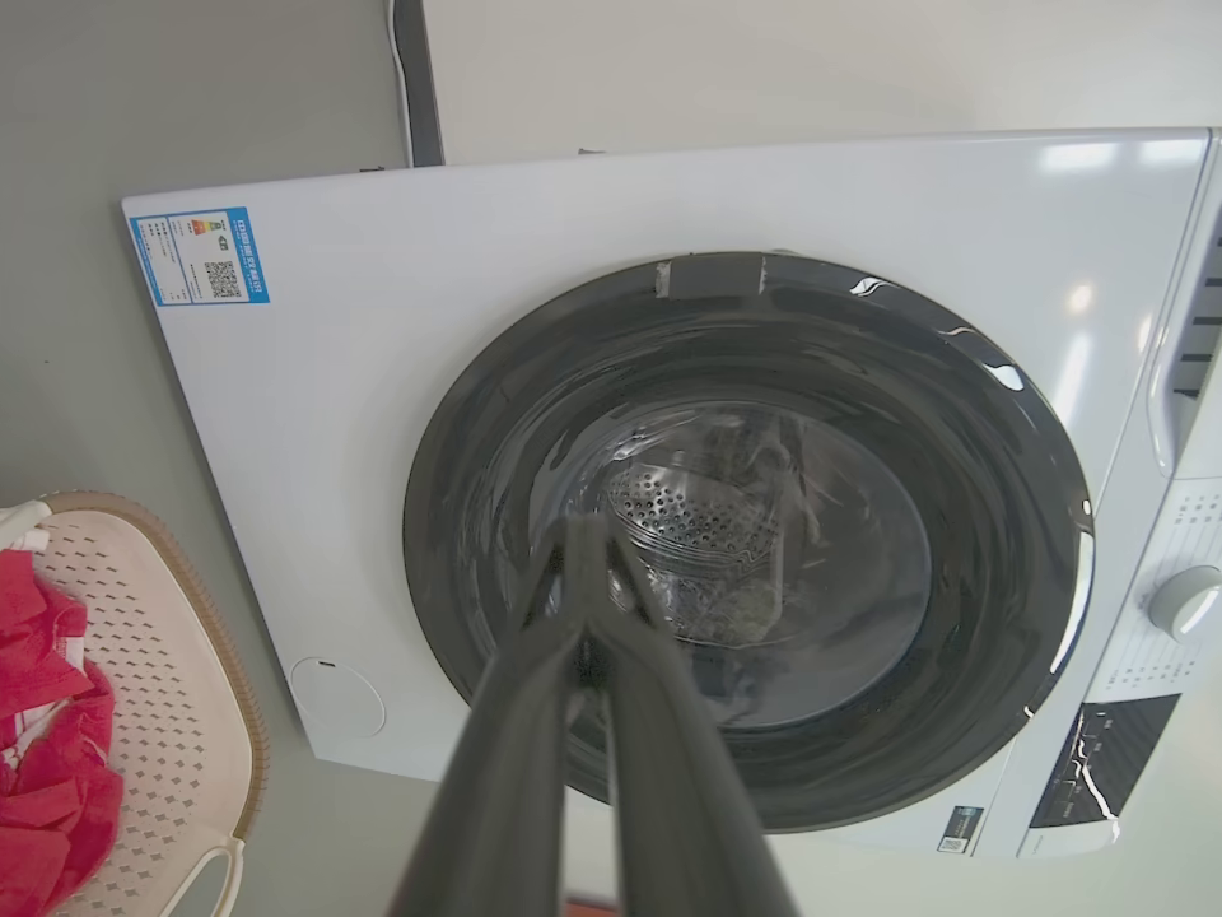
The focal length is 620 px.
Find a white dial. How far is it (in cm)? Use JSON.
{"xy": [1185, 599], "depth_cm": 40.0}
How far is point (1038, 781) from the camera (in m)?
0.484
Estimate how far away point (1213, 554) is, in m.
0.392
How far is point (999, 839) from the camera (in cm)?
51.6
